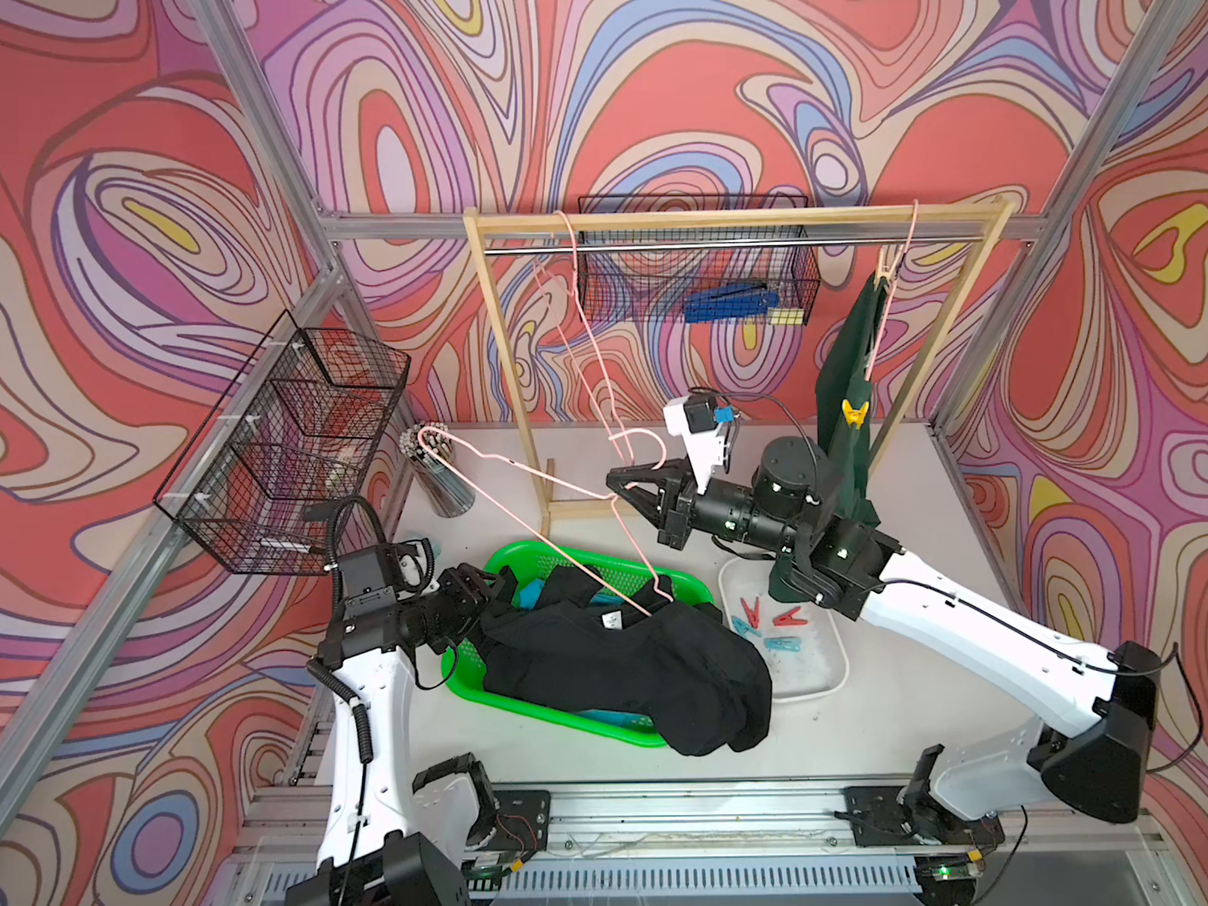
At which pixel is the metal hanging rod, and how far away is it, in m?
(674, 246), 0.632 m
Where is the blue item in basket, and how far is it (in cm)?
(717, 303), 83.6 cm
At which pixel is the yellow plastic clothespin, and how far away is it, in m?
(855, 416), 0.645 m
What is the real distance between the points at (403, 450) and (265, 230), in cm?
36.9
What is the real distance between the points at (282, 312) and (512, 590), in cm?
53.2
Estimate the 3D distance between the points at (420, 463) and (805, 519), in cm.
70.9
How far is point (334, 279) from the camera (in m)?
0.940
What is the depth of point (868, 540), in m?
0.515
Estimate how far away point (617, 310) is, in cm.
105.9
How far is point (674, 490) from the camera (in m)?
0.548
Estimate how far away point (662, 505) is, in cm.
56.1
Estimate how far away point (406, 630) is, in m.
0.555
